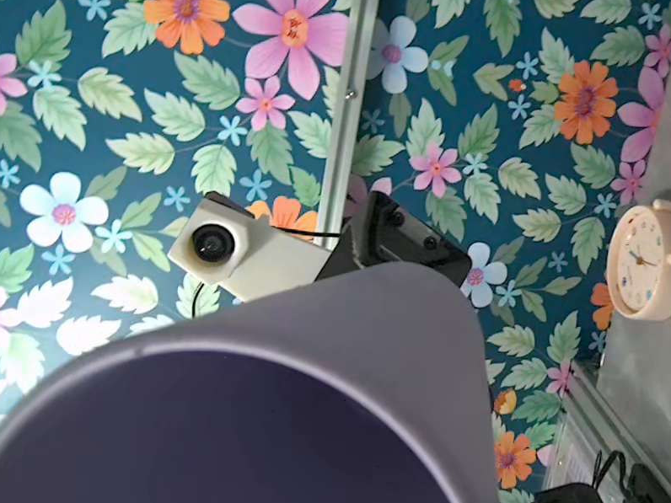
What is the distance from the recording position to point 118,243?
0.79 meters

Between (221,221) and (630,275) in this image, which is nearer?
(221,221)

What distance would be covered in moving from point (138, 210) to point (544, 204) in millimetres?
518

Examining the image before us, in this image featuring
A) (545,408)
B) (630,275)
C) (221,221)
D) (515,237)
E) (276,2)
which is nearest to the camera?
(221,221)

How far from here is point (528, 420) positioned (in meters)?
0.84

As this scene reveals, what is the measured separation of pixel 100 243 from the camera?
30.99 inches

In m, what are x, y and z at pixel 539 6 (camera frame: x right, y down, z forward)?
(0.263, -0.301, 0.683)

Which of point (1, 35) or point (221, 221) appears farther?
point (1, 35)

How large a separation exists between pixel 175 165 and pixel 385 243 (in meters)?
0.52

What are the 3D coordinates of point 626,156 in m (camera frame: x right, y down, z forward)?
(0.409, -0.126, 0.725)

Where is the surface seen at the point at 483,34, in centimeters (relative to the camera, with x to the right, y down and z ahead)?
(19.1, -26.3, 69.7)

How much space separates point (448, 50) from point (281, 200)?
27.8 cm

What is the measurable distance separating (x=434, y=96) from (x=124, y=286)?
44.6 cm

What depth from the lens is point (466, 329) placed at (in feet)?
0.49

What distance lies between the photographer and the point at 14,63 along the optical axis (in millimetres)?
740

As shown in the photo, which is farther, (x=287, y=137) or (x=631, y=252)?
(x=287, y=137)

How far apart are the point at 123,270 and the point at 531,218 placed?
52.5cm

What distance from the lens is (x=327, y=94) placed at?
72.4 cm

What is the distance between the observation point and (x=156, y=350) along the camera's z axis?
93mm

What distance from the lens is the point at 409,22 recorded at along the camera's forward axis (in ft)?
2.29

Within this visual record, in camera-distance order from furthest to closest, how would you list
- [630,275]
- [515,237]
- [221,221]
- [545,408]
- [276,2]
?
[545,408] → [515,237] → [276,2] → [630,275] → [221,221]

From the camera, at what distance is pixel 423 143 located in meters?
0.74

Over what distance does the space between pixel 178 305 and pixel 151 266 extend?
0.183ft
